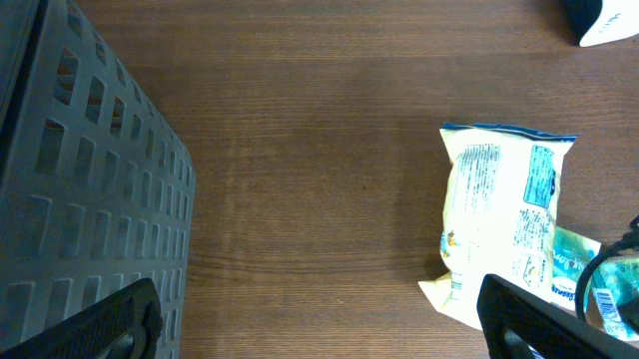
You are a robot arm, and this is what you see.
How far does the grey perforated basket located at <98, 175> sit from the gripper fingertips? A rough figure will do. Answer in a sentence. It's 158 mm.
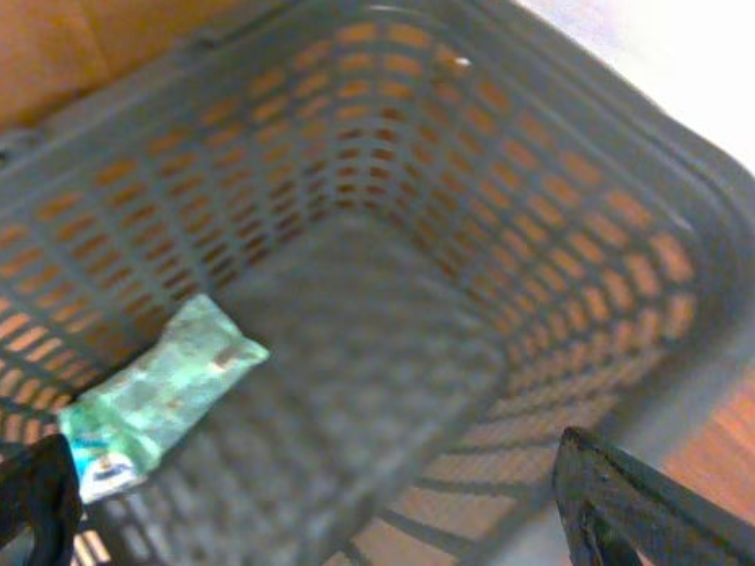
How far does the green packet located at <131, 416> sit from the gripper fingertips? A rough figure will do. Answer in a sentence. It's 361 mm.
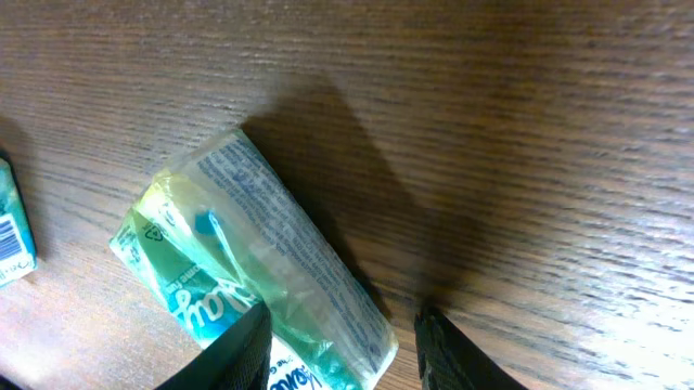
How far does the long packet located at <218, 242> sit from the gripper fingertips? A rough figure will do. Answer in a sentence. It's 39 mm.
